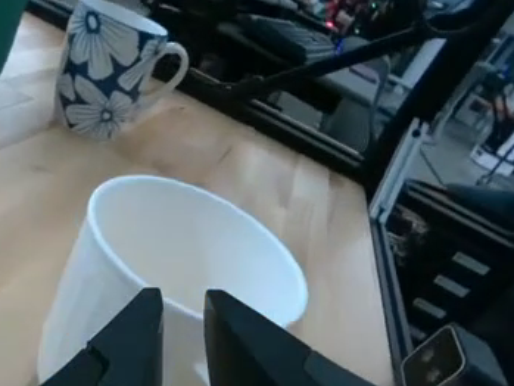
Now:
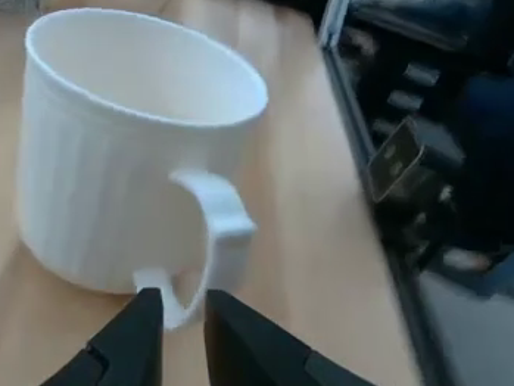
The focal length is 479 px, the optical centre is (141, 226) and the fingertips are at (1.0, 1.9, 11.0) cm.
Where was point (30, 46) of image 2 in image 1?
[90, 211]
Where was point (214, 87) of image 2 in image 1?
[254, 273]
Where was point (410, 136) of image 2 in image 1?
[452, 343]
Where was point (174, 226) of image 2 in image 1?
out of view
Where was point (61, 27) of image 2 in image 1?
[122, 194]
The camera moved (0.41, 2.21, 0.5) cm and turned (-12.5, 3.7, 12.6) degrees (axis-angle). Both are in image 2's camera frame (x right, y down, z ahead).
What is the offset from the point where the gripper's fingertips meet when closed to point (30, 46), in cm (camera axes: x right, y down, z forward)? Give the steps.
Match in image 1: (90, 211)
Lens distortion: small
With the camera's turn undone = (90, 211) rotated by (12.5, -3.7, -12.6) degrees = (43, 120)
Disparity in y = 120 − 46 = 74 px
Pixels from centre = 120 − 226 = -106 px
Depth = (focal length × move down − pixels from centre × move ahead) / disparity = (479 × 2.21 − (-106) × 0.5) / 74 = (1058.59 − (-53)) / 74 = 1111.59 / 74 = 15.0 cm
Right of the camera = (x − centre x) × depth / focal length = (30 − 141) × 15.0 / 479 = -3.5 cm
Down from the camera = (y − centre y) × depth / focal length = (46 − 226) × 15.0 / 479 = -5.6 cm
From the fingertips = (right, down, depth) − fingertips = (-3.5, -5.6, 15.0) − (1.0, 1.9, 11.0) = (-4.5, -7.5, 4.0) cm
If I closed now, would that point be between the fingertips? no
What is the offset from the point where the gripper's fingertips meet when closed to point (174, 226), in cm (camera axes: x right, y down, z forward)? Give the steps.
Match in image 1: out of view, so can't triangulate
Estimated depth ≈ 16.6 cm
Right of the camera = (x − centre x) × depth / focal length = (174 − 141) × 16.6 / 479 = 1.1 cm
Down from the camera = (y − centre y) × depth / focal length = (226 − 226) × 16.6 / 479 = 0.0 cm
From the fingertips = (right, down, depth) − fingertips = (1.1, 0.0, 16.6) − (1.0, 1.9, 11.0) = (0.1, -1.9, 5.6) cm
If I closed now, would that point be between the fingertips? no
